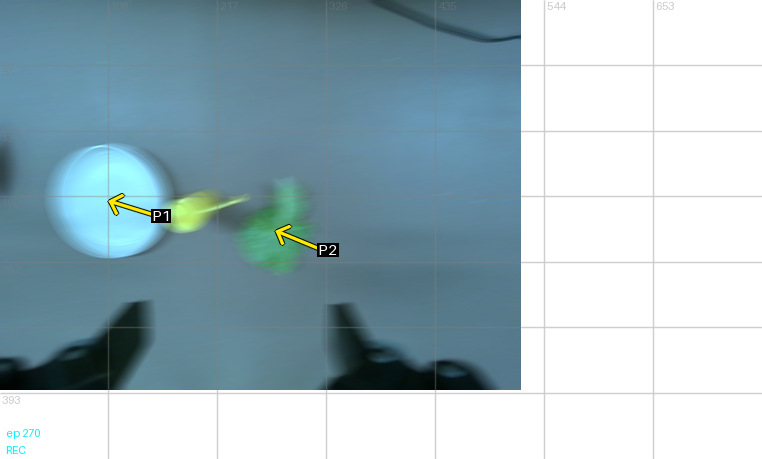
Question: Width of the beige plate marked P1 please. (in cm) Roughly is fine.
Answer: 20 centimeters

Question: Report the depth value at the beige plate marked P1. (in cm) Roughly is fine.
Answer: 57 centimeters

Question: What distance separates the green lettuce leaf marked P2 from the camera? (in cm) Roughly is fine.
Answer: 54 centimeters

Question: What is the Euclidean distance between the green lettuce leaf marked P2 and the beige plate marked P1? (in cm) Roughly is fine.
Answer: 30 centimeters

